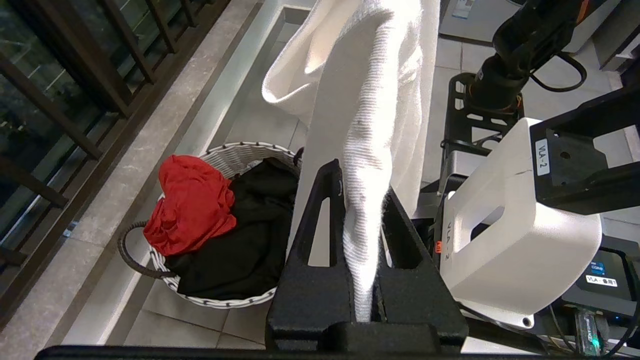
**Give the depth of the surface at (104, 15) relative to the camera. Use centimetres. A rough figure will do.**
around 71 cm

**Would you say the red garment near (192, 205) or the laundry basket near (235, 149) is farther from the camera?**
the laundry basket

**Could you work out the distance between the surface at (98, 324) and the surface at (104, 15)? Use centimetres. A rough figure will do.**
around 69 cm

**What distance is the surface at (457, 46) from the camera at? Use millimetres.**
around 1332 mm

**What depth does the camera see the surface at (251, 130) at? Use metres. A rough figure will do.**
around 1.13 m

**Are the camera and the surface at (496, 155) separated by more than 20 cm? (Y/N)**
Y

